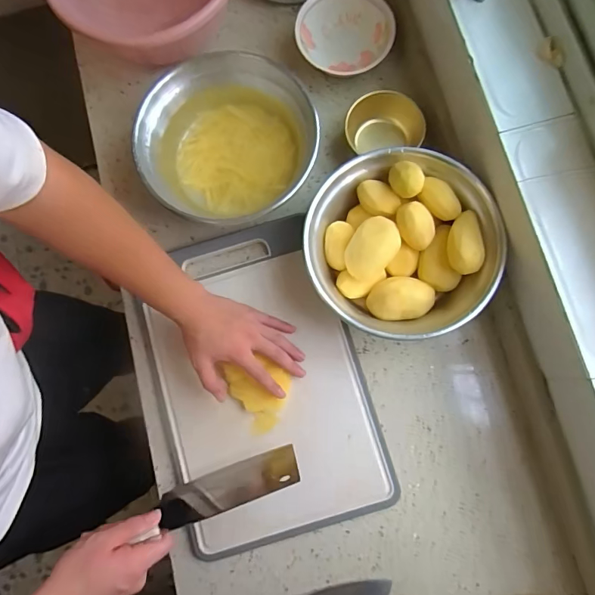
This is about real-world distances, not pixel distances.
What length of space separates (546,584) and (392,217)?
517mm

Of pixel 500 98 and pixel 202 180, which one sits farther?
pixel 202 180

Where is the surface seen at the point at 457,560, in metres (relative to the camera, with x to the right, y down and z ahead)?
(0.212, 0.347, 0.558)

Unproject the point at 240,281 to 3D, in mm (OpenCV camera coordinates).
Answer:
(-85, -24, 626)

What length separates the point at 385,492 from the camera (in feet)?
1.85

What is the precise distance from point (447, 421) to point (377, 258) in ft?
0.81

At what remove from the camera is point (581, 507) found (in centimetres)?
55.1

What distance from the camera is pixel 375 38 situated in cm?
67.3

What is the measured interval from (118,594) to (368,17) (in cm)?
84.3

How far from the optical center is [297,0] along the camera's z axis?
693 mm

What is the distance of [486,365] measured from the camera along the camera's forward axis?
0.59 metres

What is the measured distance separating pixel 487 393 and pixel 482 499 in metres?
0.14

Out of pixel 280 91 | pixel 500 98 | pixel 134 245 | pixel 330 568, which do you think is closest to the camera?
pixel 134 245

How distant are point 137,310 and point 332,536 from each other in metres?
0.41

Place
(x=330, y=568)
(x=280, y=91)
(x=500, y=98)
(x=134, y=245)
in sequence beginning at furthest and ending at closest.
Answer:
(x=280, y=91) > (x=330, y=568) > (x=500, y=98) > (x=134, y=245)

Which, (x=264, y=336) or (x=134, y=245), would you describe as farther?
(x=264, y=336)

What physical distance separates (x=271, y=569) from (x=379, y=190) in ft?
1.75

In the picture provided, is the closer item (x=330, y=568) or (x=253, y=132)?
(x=330, y=568)

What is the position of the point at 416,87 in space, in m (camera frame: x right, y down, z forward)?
(0.186, -0.330, 0.663)

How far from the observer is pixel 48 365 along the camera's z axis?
0.74 m

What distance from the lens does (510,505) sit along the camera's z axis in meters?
0.57

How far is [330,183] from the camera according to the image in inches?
22.44

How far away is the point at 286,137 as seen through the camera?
63.8 cm
